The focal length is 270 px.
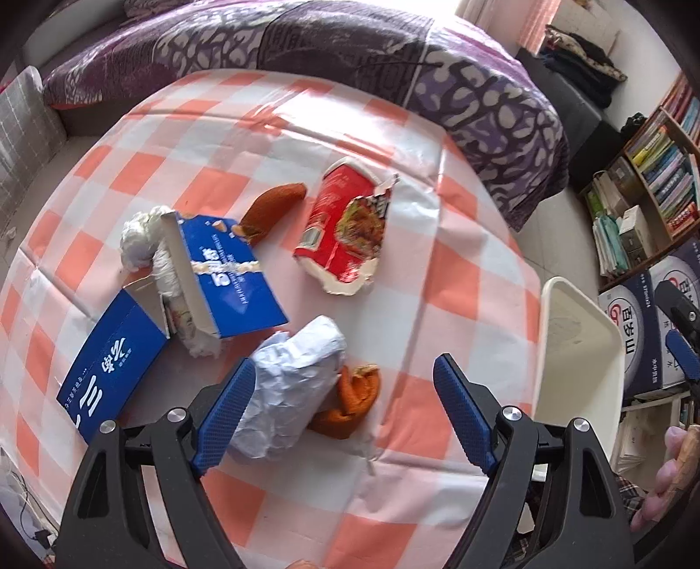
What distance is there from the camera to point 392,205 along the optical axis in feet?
0.740

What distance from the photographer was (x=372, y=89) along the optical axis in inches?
12.96

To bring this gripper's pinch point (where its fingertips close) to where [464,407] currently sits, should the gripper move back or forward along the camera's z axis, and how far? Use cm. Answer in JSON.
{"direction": "back", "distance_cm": 4.9}

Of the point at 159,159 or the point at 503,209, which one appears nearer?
the point at 159,159

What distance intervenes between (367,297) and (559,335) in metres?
0.340

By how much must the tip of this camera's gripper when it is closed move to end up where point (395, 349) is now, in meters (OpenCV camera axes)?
(0.036, 0.007, 0.054)

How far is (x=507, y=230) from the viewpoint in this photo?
0.285m

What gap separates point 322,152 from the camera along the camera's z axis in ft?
0.769

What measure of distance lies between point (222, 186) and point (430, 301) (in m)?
0.205

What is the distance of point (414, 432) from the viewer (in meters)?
0.165

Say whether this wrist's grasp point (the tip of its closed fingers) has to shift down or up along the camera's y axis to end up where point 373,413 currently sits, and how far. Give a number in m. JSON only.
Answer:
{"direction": "down", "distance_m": 0.048}

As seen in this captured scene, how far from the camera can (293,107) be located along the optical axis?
0.262m

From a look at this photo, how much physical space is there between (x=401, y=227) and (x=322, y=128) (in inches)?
5.61

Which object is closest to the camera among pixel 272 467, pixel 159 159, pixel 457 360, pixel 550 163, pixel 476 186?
pixel 272 467

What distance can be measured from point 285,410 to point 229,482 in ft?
0.280

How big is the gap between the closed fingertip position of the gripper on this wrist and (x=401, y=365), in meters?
0.067

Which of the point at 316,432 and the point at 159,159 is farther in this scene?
the point at 159,159

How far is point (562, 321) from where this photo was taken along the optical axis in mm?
285

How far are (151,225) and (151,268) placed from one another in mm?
36

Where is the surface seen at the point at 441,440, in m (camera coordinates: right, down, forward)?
(0.070, 0.109, 0.164)

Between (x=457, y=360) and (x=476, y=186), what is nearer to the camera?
(x=457, y=360)

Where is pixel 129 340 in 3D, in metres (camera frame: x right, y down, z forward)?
(-0.131, 0.031, 0.124)

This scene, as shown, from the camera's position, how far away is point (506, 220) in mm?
432

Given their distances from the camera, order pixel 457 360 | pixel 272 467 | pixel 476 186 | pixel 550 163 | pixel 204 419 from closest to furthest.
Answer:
pixel 204 419 < pixel 272 467 < pixel 457 360 < pixel 476 186 < pixel 550 163

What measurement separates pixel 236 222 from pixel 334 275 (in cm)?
8.6

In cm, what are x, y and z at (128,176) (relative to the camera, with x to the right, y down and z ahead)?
(-23.5, -12.4, 20.3)

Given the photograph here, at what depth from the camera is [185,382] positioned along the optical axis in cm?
15.2
